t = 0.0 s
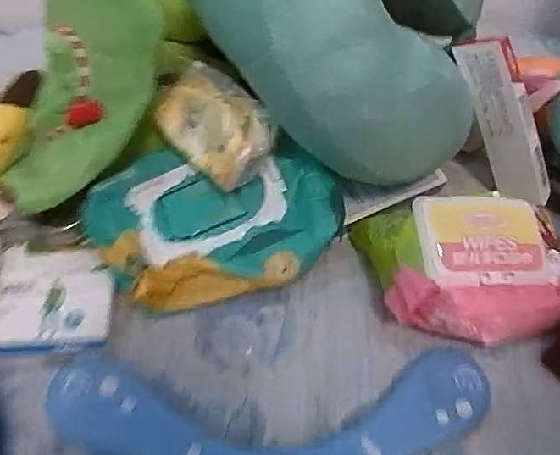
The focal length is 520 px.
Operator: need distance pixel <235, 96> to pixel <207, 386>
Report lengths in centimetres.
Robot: 17.1
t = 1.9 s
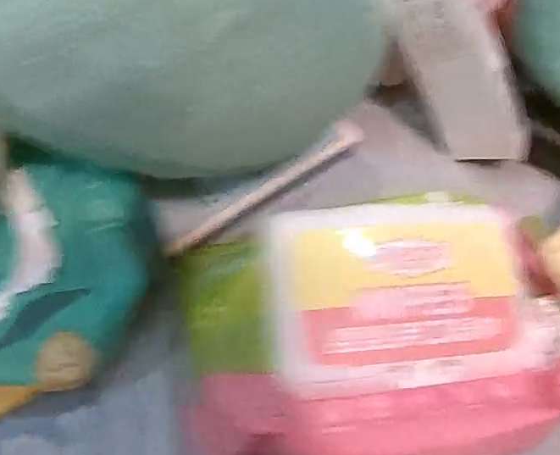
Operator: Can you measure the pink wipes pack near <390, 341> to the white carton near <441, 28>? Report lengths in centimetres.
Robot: 15.4
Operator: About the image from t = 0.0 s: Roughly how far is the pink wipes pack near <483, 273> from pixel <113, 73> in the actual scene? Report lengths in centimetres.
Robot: 25.4
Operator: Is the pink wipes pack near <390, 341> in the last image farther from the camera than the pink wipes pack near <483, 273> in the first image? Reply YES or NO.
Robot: NO
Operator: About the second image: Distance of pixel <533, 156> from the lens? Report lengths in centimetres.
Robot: 27.7
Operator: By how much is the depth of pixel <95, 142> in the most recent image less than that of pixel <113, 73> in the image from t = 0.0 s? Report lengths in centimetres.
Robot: 13.3
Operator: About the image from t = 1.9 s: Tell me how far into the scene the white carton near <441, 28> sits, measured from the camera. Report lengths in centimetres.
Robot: 22.5
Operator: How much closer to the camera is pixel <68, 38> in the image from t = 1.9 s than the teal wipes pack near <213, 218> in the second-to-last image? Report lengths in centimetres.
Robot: 18.8
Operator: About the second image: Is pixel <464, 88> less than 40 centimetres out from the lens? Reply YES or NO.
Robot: YES
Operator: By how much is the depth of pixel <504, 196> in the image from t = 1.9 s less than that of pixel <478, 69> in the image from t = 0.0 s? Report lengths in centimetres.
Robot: 8.5
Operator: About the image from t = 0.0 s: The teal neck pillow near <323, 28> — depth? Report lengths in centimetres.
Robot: 24.7
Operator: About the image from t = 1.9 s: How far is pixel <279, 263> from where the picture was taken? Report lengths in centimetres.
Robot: 16.9
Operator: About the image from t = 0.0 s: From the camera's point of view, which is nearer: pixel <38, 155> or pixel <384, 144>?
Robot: pixel <384, 144>
